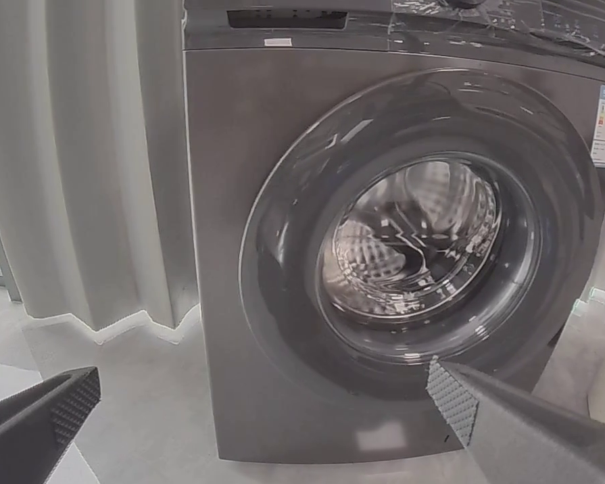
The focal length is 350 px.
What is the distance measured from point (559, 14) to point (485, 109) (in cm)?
16.9

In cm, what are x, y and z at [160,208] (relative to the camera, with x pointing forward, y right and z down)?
(79.2, -33.8, -7.6)

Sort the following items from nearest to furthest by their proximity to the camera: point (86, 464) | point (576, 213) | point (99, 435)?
point (576, 213), point (86, 464), point (99, 435)

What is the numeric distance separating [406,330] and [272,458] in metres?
0.36

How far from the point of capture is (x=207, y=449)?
65.7 centimetres

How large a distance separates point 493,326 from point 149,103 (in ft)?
2.51

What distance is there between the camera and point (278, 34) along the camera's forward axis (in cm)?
31.3

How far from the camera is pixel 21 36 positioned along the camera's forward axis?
57.6 cm

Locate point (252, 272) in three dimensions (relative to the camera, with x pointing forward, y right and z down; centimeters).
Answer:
(39.4, -5.6, 3.5)

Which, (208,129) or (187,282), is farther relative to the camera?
(187,282)

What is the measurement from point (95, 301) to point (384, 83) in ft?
2.98

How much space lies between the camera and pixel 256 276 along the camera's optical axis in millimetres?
397

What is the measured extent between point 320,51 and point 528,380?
2.141 feet

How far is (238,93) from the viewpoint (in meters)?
0.34

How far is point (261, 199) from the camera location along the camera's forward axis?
0.36 meters

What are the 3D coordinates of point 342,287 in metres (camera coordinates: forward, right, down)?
(0.531, 0.060, 0.069)

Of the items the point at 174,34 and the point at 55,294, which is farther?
the point at 55,294

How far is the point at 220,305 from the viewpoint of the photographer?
454 mm

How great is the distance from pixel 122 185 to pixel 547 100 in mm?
855

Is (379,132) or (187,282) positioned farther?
(187,282)

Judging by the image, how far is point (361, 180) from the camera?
0.37 meters

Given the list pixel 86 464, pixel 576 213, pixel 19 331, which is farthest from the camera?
pixel 19 331

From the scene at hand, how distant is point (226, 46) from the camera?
0.32 m
